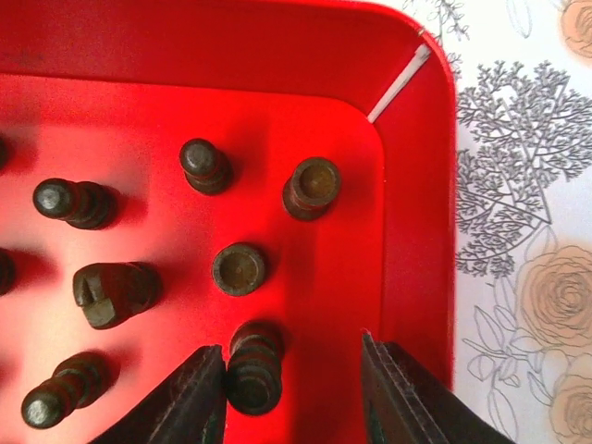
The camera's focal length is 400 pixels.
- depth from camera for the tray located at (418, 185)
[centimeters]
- 10.4 centimeters
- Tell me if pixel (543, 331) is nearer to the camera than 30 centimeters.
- yes
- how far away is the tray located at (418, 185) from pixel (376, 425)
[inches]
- 2.3 inches
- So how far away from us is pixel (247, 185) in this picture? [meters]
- 0.134 meters
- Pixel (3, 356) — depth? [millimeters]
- 125 millimeters
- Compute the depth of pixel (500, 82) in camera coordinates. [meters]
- 0.148 meters
